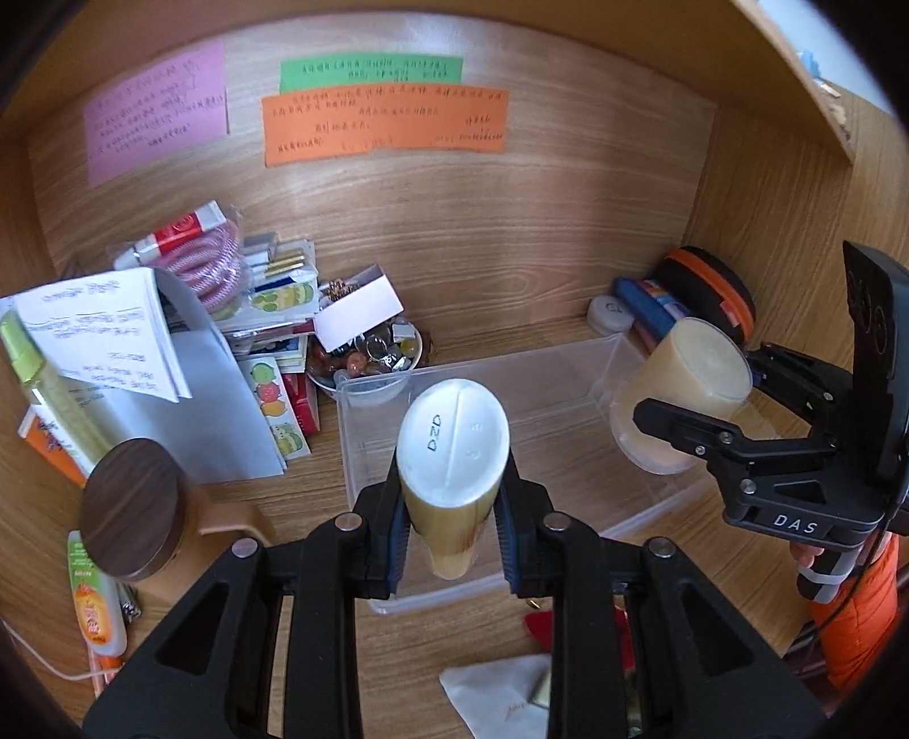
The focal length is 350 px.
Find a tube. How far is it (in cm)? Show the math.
Location: (452, 455)
Edges: (396, 462), (498, 491)
Span in pixels = sqrt((498 - 396)^2 + (491 - 462)^2) = 106 px
Physical span ≈ 2.5 cm
Depth = focal length * physical span / span in pixels = 350 * 2.5 / 106 = 8.3 cm
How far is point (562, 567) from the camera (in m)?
0.06
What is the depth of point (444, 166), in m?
0.27
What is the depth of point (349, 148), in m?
0.23
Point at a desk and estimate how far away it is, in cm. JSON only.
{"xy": [398, 660], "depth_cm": 16.6}
